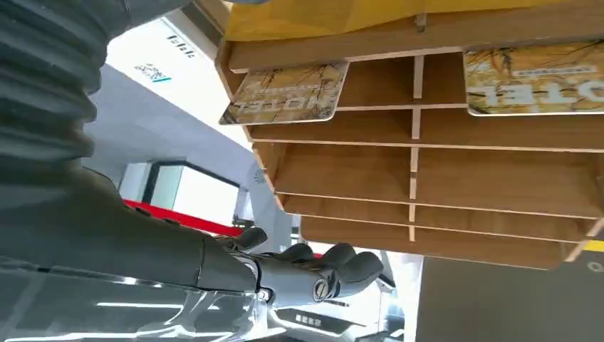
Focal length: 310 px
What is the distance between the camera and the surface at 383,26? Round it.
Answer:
I'd say 12 cm.
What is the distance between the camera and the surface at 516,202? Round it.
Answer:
I'd say 17 cm.
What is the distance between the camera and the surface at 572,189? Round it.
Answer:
I'd say 16 cm.
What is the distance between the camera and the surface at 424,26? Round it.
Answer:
I'd say 11 cm.
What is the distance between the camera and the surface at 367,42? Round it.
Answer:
I'd say 12 cm.
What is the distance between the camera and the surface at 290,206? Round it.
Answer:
I'd say 26 cm.
